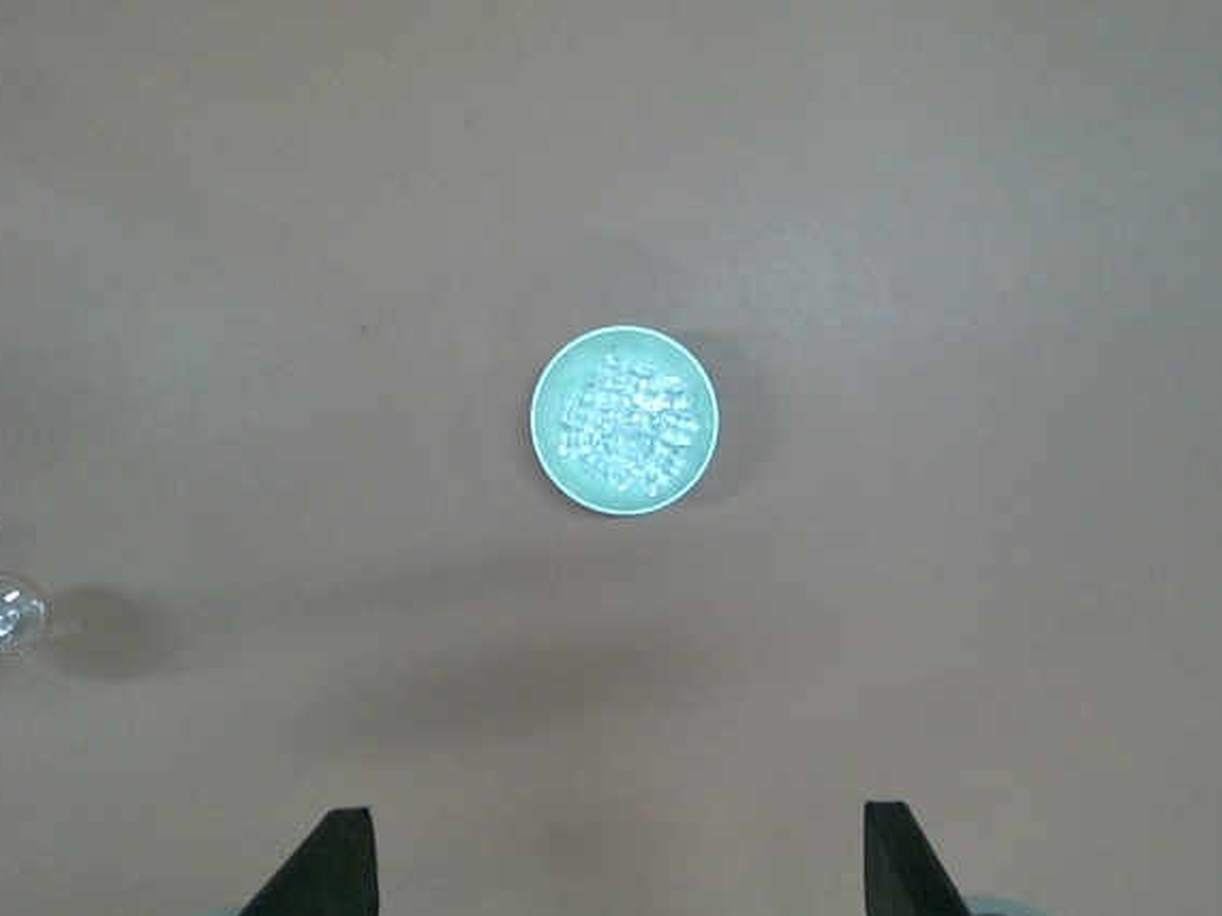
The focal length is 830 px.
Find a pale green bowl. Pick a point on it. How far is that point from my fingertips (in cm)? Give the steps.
Where the fingertips would meet: at (620, 818), depth ≈ 16.4 cm
Pale green bowl: at (576, 362), depth ≈ 60.7 cm
Ahead = object depth - fingertip depth = 60.7 - 16.4 = 44.3 cm
Right of the fingertips ≈ -6.1 cm
Down from the fingertips ≈ -17.3 cm
Straight-line distance = √(ahead² + right² + down²) = √(44.3² + (-6.1)² + (-17.3)²) = 47.9 cm
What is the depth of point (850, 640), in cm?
66.7
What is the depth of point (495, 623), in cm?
67.1
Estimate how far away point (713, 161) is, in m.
0.615
